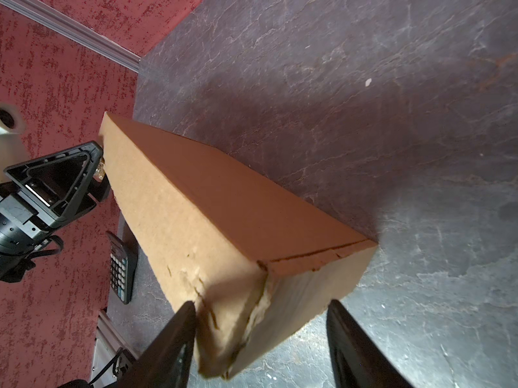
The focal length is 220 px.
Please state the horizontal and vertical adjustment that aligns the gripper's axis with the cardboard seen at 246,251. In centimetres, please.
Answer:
left: 0.4 and up: 2.7
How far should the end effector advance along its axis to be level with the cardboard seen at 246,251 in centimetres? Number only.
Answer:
0.6
